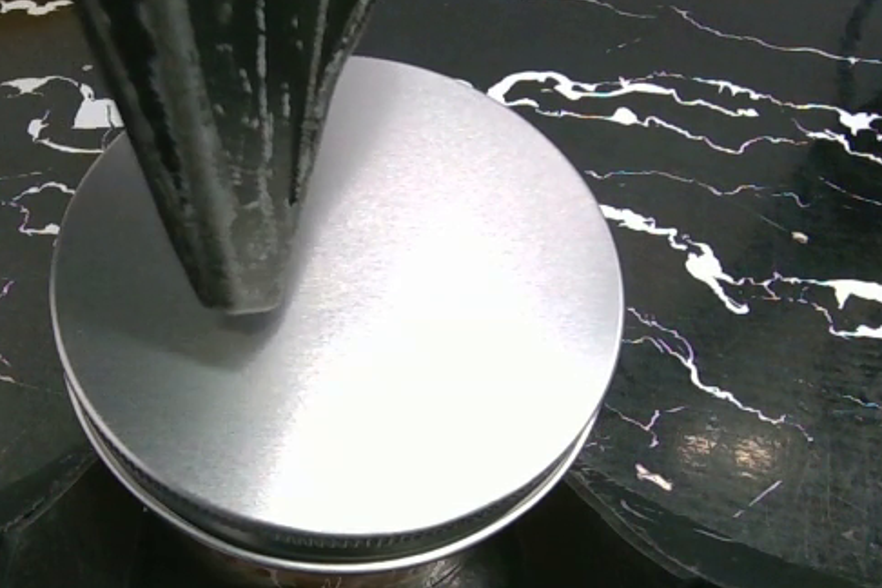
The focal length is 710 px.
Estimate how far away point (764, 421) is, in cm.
16.2
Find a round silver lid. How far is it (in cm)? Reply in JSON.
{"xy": [382, 416], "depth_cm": 8.9}
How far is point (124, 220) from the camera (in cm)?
10.1
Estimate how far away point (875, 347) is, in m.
0.172
